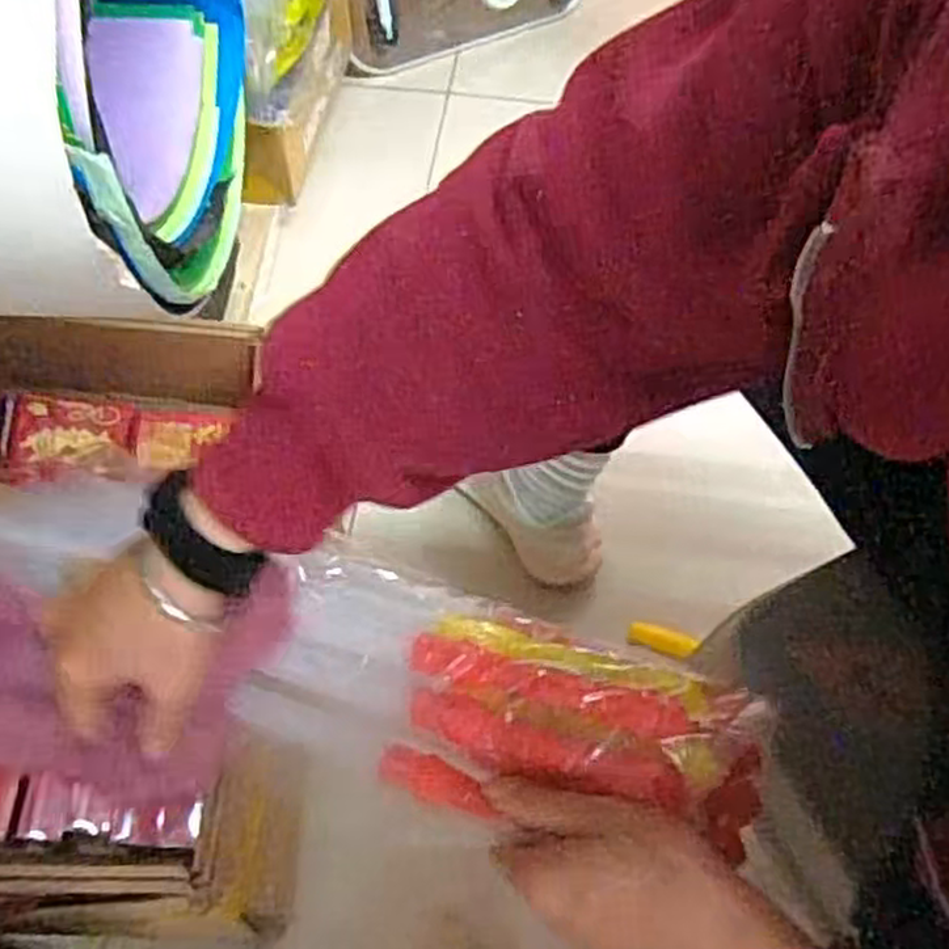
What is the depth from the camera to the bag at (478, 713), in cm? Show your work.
Edges: (253, 612), (758, 791)
Physical span parallel to the image plane ≈ 26.6 cm
Apparent span = √((758 - 253)² + (791 - 612)²) = 536 px
Focal length ≈ 930 px
Depth = focal length · physical span / apparent span = 930 · 26.6 / 536 = 46.2 cm
